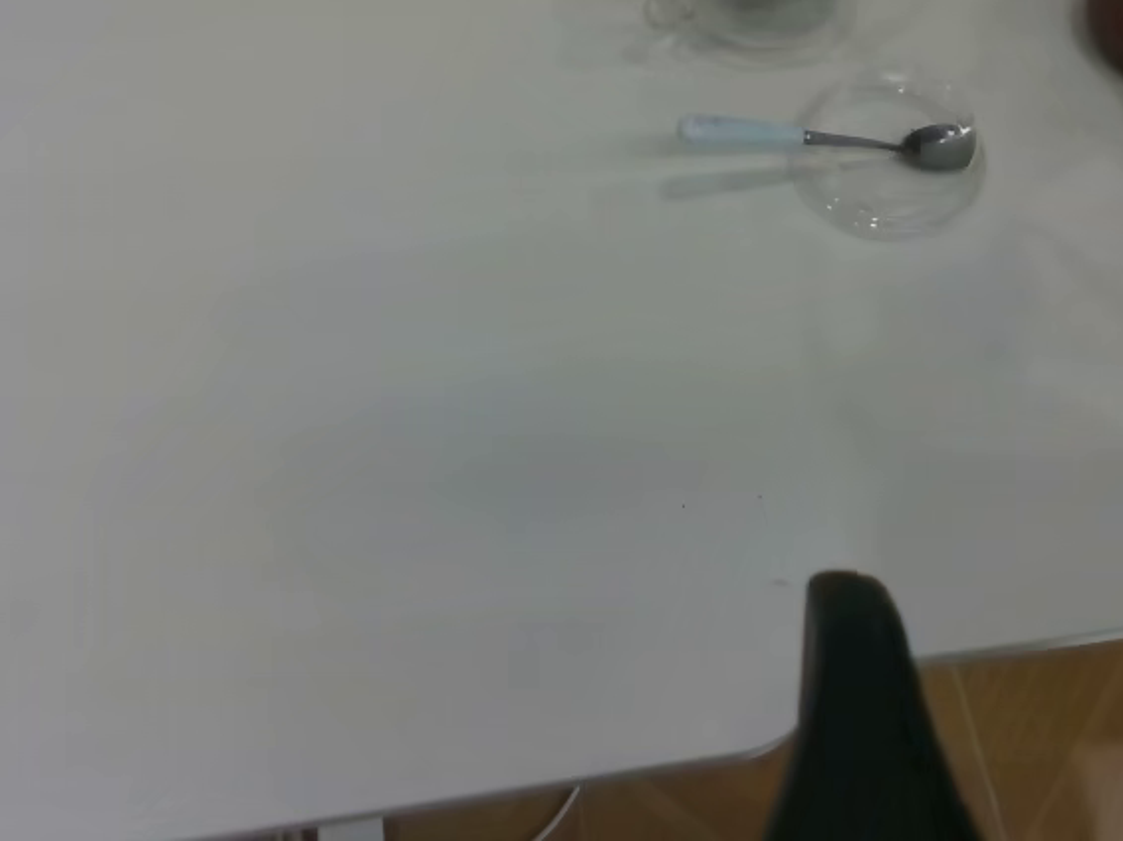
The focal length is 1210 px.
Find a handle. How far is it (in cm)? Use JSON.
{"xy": [707, 131], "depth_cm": 55.5}
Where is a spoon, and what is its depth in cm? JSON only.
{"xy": [941, 145], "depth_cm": 55.2}
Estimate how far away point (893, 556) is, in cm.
47.8
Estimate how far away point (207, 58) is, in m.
0.566
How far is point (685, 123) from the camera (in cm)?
55.1
